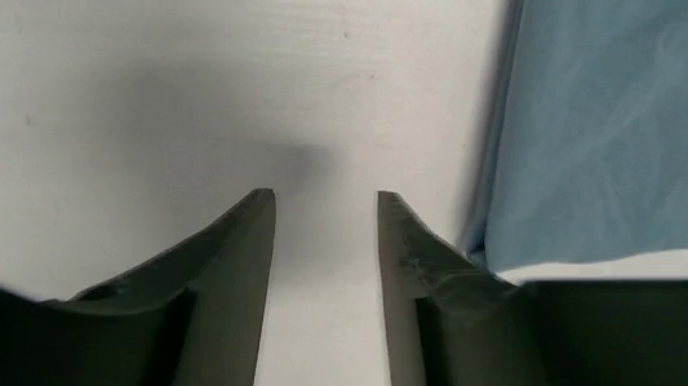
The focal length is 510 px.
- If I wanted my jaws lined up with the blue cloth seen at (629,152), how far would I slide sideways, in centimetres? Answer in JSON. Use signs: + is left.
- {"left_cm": -12.3}
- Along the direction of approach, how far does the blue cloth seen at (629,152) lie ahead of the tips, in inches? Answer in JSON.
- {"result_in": 1.9}
